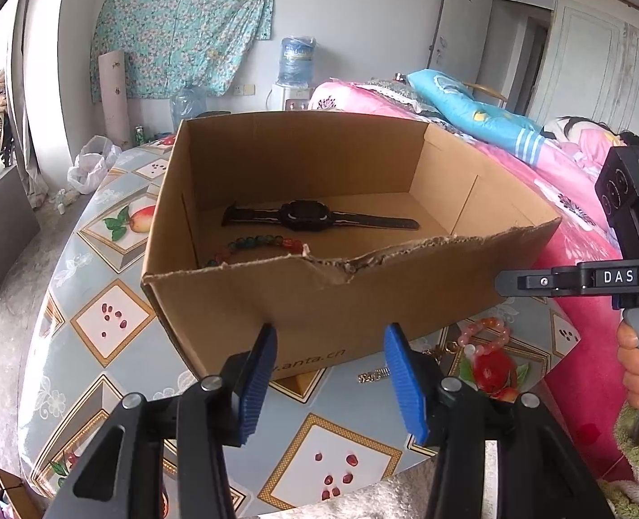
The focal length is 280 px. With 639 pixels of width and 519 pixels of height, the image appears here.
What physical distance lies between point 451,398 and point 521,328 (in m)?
0.236

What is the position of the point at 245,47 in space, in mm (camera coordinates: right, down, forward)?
(-562, -1573, 1560)

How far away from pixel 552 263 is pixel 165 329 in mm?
482

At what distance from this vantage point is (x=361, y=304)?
136 mm

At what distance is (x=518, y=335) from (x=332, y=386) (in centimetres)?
19.8

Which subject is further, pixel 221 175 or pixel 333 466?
pixel 221 175

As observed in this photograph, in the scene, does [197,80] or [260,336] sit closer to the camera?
[260,336]

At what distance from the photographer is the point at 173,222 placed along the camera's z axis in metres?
0.143

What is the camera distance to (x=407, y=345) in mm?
101

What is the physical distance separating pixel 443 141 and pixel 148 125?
2179mm

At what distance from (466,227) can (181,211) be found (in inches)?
11.79

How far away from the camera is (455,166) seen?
295mm

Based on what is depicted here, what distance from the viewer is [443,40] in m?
1.850

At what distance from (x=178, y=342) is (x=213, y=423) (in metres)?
0.065

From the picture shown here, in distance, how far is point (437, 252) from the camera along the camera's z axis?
12.7cm

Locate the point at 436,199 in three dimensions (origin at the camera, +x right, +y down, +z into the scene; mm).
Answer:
(156, -82, 341)

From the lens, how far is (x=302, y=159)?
306 millimetres

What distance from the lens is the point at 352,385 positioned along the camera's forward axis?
180 mm

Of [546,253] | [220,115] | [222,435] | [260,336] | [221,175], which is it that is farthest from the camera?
[546,253]

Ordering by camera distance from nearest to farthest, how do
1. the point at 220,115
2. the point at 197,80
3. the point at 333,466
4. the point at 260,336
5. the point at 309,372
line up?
the point at 260,336 < the point at 333,466 < the point at 309,372 < the point at 220,115 < the point at 197,80

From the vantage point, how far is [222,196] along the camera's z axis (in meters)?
0.300

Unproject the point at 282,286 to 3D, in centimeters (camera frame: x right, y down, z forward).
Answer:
(-1.4, 1.0, 10.6)

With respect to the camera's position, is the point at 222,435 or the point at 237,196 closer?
the point at 222,435
